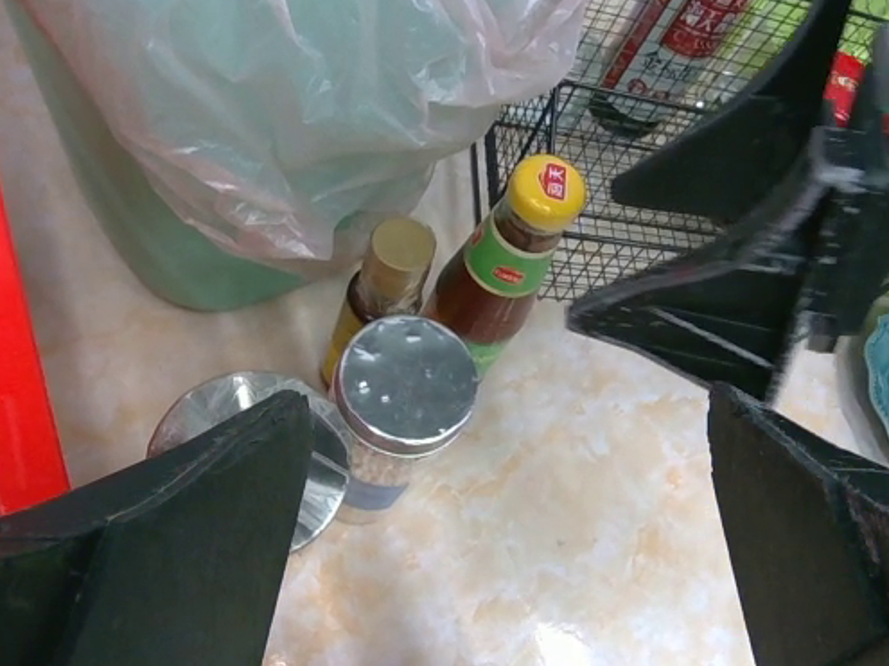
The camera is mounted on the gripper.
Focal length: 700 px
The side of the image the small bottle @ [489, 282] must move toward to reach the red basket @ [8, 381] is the left.
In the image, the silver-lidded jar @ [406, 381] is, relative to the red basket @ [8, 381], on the right.
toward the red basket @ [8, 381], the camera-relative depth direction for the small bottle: closer
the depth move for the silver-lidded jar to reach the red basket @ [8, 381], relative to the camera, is closer
